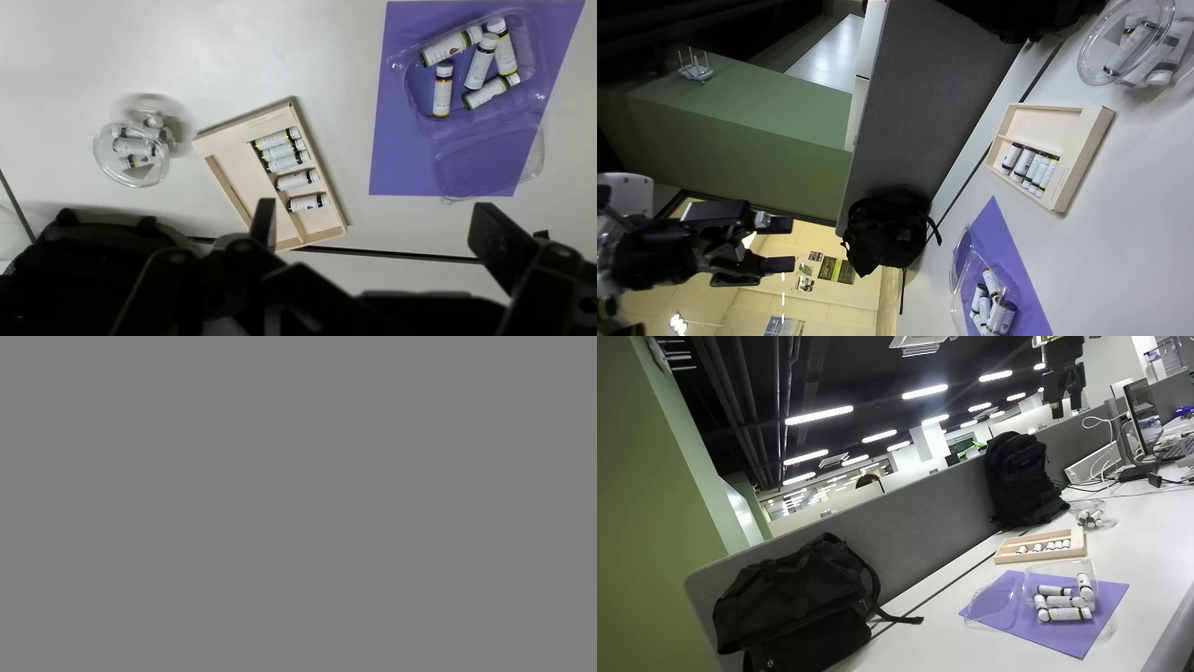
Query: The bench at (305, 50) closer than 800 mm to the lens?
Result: Yep
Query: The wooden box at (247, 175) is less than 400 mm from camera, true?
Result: Nope
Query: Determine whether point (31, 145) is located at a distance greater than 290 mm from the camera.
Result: Yep
